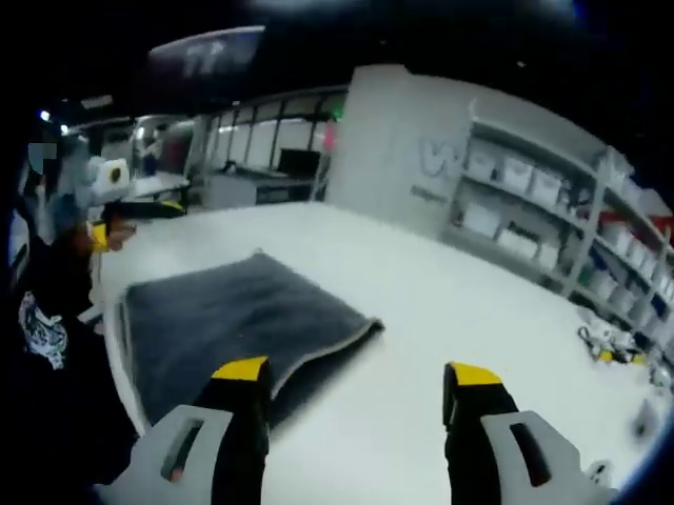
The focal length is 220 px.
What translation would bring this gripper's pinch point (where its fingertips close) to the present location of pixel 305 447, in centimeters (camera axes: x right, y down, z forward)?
(-5.6, 12.7, 3.3)

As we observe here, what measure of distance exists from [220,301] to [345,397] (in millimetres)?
238

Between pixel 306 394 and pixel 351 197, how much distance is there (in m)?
2.88

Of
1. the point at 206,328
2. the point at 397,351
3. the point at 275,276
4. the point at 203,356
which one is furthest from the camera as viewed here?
the point at 275,276

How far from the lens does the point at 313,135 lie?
3663mm

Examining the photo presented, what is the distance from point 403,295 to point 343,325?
20.9 cm

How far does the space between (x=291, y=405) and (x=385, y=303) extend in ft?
0.94

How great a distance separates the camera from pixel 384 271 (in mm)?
586

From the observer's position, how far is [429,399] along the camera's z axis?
24.1 centimetres

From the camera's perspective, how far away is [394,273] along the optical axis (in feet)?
1.93

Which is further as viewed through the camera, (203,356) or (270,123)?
(270,123)

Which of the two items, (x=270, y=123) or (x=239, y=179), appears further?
(x=270, y=123)

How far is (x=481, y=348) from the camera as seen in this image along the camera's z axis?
1.153 feet

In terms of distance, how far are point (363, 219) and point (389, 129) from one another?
2019mm

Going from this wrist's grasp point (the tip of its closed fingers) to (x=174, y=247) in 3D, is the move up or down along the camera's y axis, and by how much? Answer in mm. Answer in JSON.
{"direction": "up", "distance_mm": 94}

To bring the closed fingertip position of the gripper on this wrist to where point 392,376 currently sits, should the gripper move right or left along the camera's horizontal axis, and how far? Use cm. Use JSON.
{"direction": "right", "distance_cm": 4.5}

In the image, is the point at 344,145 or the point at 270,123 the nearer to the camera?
the point at 344,145

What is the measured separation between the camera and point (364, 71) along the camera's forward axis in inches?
90.07

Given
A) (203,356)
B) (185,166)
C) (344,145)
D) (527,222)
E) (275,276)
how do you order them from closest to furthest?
(203,356)
(275,276)
(185,166)
(527,222)
(344,145)

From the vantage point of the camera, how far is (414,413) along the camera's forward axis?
219 millimetres

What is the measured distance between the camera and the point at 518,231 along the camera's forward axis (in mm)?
2088

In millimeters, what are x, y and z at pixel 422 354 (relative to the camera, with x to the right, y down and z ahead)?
(114, 146, 323)

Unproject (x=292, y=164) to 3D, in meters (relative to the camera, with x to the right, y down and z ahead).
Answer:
(-1.108, -1.849, 3.829)

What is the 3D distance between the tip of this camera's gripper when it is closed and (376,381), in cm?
16.8

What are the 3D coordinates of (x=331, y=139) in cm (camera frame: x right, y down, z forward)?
(-26.8, -166.3, 268.3)

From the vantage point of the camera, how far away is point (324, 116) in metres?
3.44

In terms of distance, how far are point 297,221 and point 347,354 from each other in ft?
2.18
